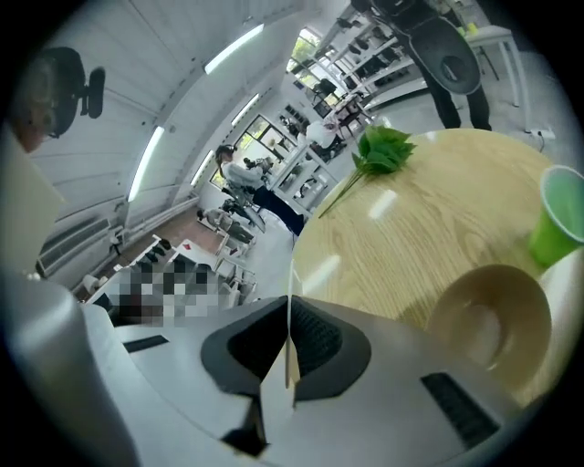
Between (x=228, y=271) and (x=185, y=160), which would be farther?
(x=185, y=160)

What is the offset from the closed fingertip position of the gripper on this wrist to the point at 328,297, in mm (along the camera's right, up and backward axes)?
(74, -68, -121)

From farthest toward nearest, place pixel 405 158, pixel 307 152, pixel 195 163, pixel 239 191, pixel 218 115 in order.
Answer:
pixel 195 163 → pixel 218 115 → pixel 239 191 → pixel 307 152 → pixel 405 158

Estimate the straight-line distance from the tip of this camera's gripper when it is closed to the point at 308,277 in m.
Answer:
0.205

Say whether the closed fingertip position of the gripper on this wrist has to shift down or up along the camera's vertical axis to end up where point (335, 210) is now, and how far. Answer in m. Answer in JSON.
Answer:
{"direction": "up", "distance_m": 0.108}

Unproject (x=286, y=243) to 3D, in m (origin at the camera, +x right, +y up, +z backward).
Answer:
(-0.073, -0.199, -2.154)

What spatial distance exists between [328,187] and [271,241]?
150.1 centimetres

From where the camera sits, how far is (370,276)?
0.629 ft

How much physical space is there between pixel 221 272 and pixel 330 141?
3.177m

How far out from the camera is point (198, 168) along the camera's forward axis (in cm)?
345.2

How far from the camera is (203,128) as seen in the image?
2.645 meters

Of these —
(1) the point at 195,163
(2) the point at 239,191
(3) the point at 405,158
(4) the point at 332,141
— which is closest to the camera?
(3) the point at 405,158

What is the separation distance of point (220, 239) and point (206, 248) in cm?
87.0

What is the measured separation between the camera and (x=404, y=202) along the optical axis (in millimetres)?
201

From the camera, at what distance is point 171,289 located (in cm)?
144.5

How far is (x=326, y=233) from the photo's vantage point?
33.8 centimetres

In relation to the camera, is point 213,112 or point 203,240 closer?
point 213,112

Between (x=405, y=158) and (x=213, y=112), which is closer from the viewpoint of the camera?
(x=405, y=158)

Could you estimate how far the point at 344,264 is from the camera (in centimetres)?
24.5

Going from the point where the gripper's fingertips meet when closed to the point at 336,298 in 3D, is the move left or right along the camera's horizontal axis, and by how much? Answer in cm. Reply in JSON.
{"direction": "right", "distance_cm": 8.3}

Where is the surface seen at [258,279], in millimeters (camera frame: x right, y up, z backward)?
(-559, -835, -2228)

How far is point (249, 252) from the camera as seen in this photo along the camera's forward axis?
361.6 cm

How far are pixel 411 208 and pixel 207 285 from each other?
101.81 inches

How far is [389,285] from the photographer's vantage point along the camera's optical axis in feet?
0.528

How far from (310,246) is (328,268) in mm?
101

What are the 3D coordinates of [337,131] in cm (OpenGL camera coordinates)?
(84.0, 182.2, -215.3)

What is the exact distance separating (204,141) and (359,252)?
437.7 cm
